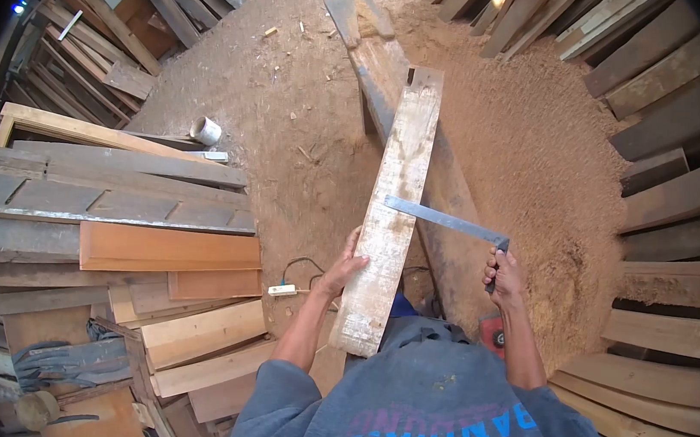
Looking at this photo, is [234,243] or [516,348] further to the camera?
[234,243]

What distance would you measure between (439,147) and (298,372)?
2.200 ft

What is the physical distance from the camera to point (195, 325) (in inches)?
40.26

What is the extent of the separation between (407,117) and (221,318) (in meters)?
1.249

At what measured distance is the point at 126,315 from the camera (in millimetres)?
767

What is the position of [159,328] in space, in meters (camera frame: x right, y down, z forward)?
(-0.818, 0.453, 0.836)

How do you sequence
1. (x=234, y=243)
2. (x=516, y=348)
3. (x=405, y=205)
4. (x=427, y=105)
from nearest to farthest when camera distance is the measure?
(x=516, y=348), (x=405, y=205), (x=427, y=105), (x=234, y=243)

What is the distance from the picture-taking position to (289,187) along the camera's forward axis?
5.083 feet

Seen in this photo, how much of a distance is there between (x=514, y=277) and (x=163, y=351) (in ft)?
4.178

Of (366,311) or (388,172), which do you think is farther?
(388,172)

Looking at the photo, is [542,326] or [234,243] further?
[234,243]

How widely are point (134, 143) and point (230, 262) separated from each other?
2.688ft

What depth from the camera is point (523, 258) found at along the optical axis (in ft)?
2.662

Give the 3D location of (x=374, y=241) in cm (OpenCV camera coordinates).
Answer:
(5.3, 5.0, 57.2)

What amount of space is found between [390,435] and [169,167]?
1404 mm

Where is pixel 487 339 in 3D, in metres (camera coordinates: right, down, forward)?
(0.369, 0.317, 0.583)

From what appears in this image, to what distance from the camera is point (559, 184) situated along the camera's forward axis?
0.692m

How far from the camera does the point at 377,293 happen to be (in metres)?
0.537

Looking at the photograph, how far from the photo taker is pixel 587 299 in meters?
0.606

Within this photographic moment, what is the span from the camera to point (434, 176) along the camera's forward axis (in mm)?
723

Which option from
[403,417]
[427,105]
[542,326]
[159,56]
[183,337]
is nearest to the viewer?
[403,417]

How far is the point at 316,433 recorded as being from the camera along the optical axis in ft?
0.673

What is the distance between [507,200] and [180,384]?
4.988 ft
